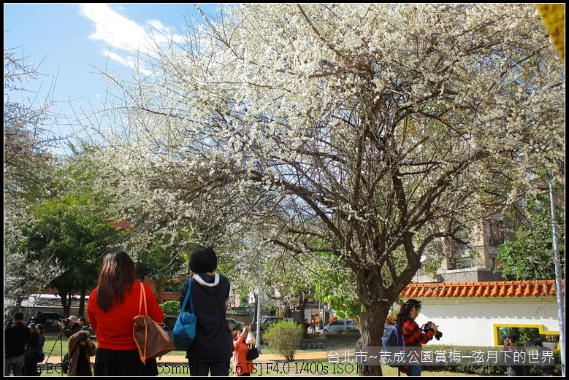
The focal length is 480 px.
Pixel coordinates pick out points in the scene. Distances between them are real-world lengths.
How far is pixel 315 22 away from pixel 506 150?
3415 millimetres

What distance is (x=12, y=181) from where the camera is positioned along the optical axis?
27.5 feet

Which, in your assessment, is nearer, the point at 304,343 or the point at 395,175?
the point at 395,175

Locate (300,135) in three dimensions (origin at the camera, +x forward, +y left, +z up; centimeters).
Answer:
(721, -24, 82)

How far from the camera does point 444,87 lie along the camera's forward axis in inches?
284

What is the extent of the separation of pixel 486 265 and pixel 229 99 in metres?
26.9

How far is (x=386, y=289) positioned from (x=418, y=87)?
4.06 metres

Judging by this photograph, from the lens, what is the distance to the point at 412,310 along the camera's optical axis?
590cm

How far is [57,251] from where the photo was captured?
28141 mm

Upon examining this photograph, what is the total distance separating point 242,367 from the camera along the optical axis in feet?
32.3

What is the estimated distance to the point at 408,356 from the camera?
218 inches

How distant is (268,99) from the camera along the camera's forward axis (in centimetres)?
677

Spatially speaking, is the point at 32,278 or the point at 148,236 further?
the point at 32,278

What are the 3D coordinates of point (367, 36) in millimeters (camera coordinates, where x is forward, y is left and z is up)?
(6992, -1193, 2227)

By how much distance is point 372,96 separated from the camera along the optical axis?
761 centimetres

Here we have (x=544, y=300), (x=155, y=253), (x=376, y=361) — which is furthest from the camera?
(x=155, y=253)

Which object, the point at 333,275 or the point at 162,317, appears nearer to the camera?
the point at 162,317

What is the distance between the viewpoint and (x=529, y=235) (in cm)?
942

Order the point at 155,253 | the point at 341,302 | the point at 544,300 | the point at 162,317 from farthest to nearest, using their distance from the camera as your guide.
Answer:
the point at 155,253, the point at 341,302, the point at 544,300, the point at 162,317

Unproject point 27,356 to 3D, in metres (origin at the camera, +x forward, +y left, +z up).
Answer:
(8.67, 4.61, -2.98)

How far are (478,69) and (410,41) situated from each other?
1.10 meters

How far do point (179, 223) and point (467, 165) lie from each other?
16.7 ft

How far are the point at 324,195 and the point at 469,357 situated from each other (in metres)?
8.64
